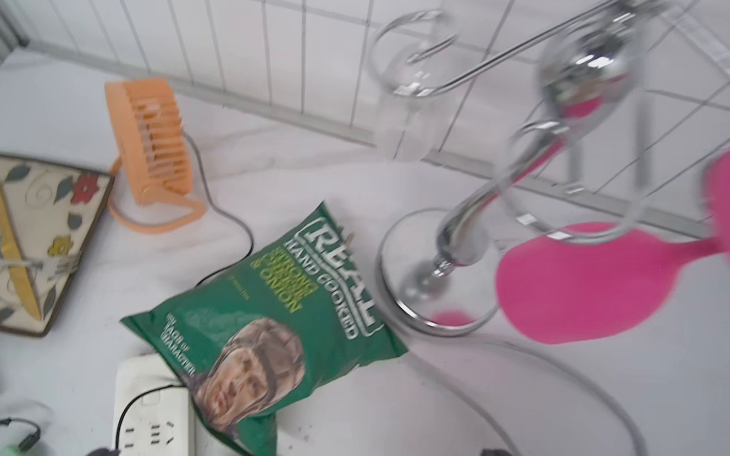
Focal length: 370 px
- Report the depth value at the point at [597, 118].
- Close to 25.3 centimeters.
- Which lies at the greater depth: the point at [610, 79] or the point at [23, 259]?
- The point at [23, 259] sits farther back.
- Which is nearest the camera out of the point at [128, 35] and the point at [86, 192]?
- It's the point at [86, 192].
- Give an estimate of the distance between the point at [86, 192] and the point at [524, 267].
- I'd say 50.2 centimeters.
